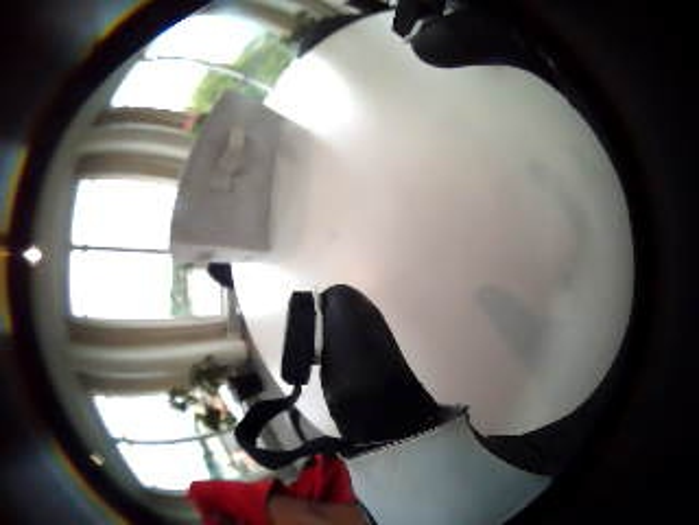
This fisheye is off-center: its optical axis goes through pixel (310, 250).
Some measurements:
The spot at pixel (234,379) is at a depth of 151.7 cm.
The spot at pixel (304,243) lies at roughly 19.8 cm from the camera.
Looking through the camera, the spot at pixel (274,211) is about 26.2 cm away.
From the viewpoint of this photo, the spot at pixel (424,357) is 9.0 cm away.
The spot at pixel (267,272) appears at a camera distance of 26.0 cm.
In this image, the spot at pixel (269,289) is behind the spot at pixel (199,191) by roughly 5.2 cm.
